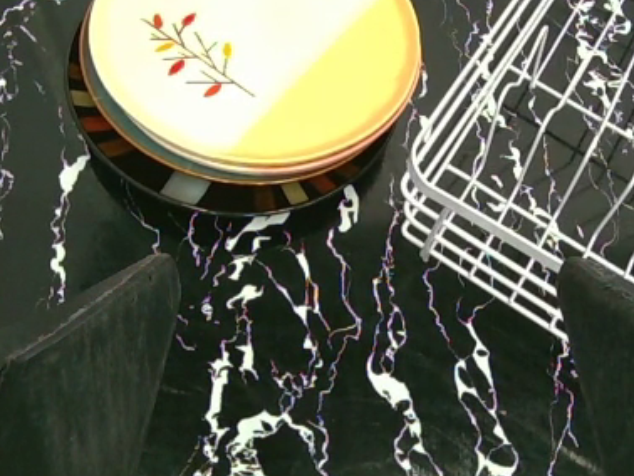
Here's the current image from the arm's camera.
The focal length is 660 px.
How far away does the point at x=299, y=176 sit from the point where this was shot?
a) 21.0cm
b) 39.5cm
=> b)
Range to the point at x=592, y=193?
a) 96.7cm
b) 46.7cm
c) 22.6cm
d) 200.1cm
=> b)
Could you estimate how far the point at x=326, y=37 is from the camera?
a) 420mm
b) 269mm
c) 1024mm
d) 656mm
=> a)
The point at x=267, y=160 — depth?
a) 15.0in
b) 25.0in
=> a)
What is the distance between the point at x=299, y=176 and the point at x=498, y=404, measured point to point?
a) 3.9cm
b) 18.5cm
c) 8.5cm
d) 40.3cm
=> b)
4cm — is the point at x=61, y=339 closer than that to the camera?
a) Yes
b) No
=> b)
